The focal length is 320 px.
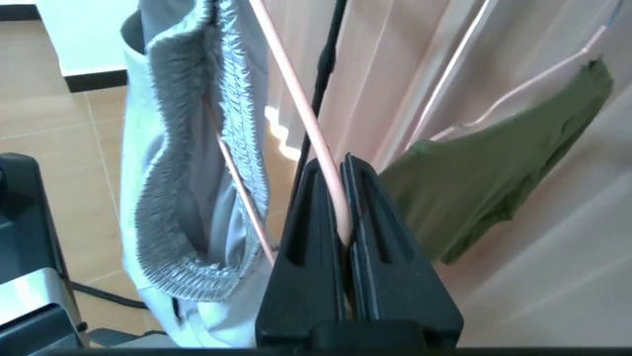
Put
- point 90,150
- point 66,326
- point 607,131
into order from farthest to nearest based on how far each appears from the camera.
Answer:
1. point 90,150
2. point 607,131
3. point 66,326

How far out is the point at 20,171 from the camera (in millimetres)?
452

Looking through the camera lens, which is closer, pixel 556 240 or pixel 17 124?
pixel 556 240

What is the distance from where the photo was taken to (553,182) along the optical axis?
1.893 feet

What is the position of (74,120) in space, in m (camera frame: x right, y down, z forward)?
(-1.106, -0.261, 1.481)

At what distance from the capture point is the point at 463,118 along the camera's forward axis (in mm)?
665

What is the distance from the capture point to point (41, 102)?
1529 mm

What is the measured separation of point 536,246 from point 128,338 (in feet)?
3.07

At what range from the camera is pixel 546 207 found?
1.976 feet

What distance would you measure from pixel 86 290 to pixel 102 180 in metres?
0.46

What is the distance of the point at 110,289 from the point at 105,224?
0.26 metres

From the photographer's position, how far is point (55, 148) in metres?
1.37

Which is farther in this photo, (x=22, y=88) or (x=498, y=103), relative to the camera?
(x=22, y=88)

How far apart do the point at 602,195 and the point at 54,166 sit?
1735 mm

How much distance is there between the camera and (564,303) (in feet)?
2.15

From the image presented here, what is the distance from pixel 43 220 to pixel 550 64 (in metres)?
0.77

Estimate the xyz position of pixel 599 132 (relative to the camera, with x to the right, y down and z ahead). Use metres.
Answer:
(0.448, -0.069, 0.494)

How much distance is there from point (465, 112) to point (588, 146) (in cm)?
21.2

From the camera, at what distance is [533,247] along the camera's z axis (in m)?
0.66

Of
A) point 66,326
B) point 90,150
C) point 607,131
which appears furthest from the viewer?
point 90,150

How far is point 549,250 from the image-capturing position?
0.63m

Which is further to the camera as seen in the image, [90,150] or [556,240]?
[90,150]

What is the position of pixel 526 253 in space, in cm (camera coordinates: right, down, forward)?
(45.4, 16.4, 67.4)
